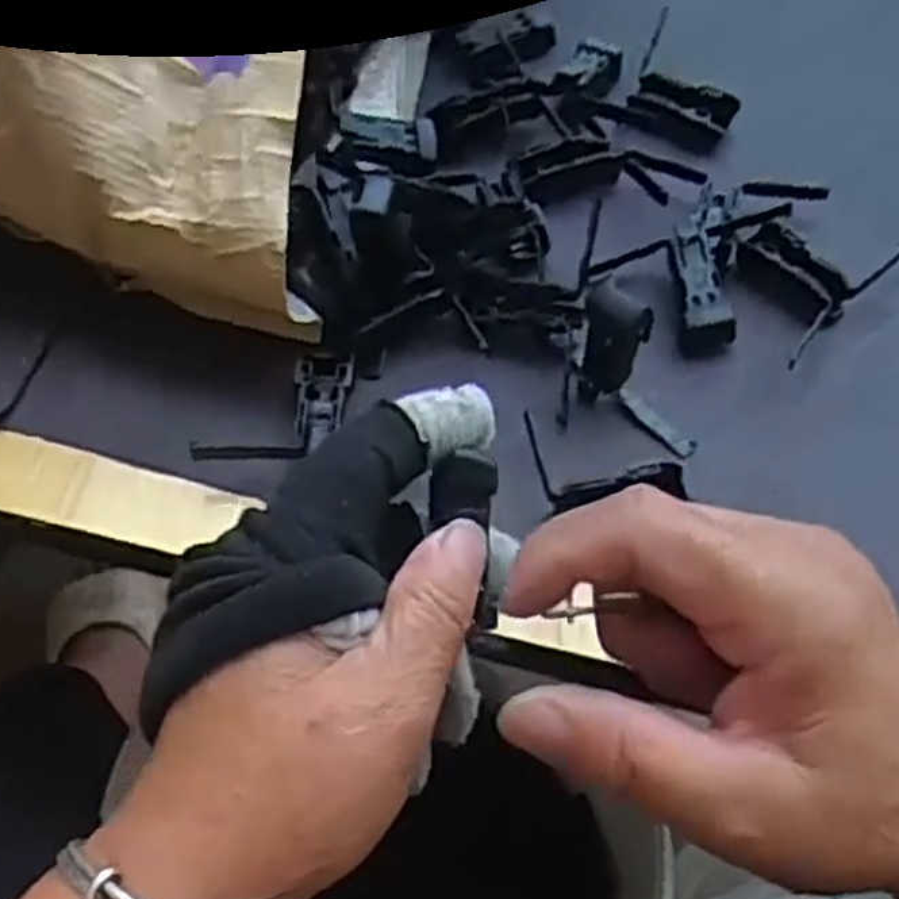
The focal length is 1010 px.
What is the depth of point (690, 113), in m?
0.44
